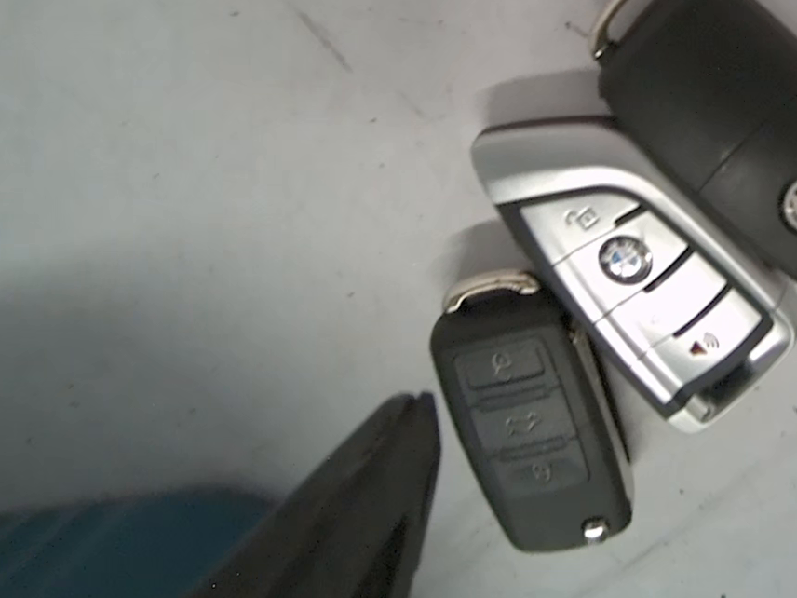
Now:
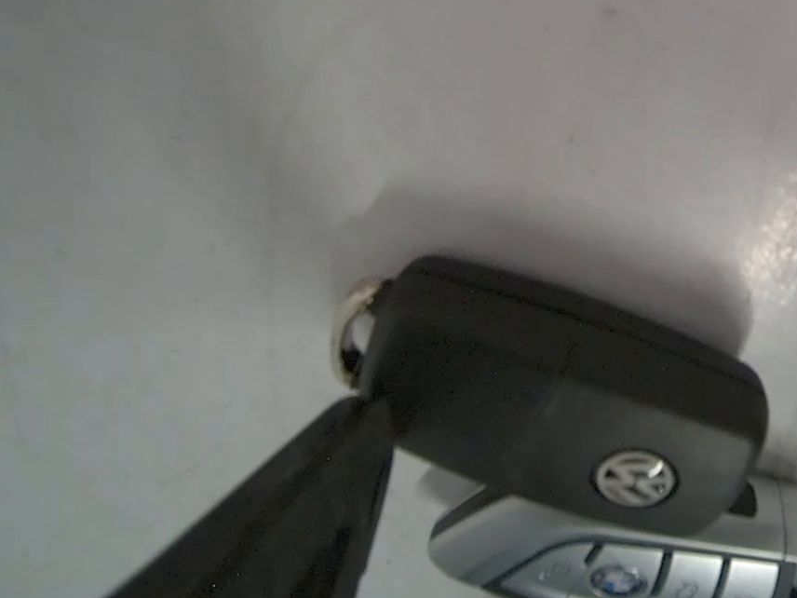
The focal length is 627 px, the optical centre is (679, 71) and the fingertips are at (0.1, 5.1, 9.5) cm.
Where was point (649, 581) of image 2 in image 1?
[650, 275]
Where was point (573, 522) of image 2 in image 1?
[646, 176]
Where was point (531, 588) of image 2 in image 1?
[547, 227]
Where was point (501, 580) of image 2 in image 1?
[524, 205]
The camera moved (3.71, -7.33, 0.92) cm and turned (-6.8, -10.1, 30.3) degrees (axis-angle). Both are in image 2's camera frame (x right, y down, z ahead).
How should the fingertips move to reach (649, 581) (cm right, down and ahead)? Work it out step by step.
In image 1: (650, 275)
Lens distortion: small
Without the rotation = (650, 275) rotated by (6.8, 10.1, -30.3) degrees = (843, 160)
Shift in y = 160 - 581 = -421 px
Pixels from centre = 160 - 71 = 89 px
Depth = (focal length * move down - pixels from centre * move ahead) / shift = (627 * (-7.33) - 89 * 0.92) / (-421) = (-4595.91 - 81.88) / (-421) = -4677.79 / (-421) = 11.1 cm
Right of the camera ≈ -0.5 cm
Down from the camera ≈ 8.4 cm
Offset = (right, down, depth) - fingertips = (-0.5, 8.4, 11.1) - (0.1, 5.1, 9.5) = (-0.6, 3.3, 1.6) cm
Between the fingers? no
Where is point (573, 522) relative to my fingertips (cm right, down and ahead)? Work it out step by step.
In image 1: (646, 176)
Lens distortion: small
Without the rotation = (646, 176) rotated by (6.8, 10.1, -30.3) degrees = (790, 78)
Shift in y = 78 - 522 = -444 px
Pixels from centre = 78 - 71 = 7 px
Depth = (focal length * move down - pixels from centre * move ahead) / shift = (627 * (-7.33) - 7 * 0.92) / (-444) = (-4595.91 - 6.44) / (-444) = -4602.35 / (-444) = 10.4 cm
Right of the camera ≈ -1.8 cm
Down from the camera ≈ 7.0 cm
Offset = (right, down, depth) - fingertips = (-1.8, 7.0, 10.4) - (0.1, 5.1, 9.5) = (-1.9, 1.9, 0.9) cm
Between the fingers? no
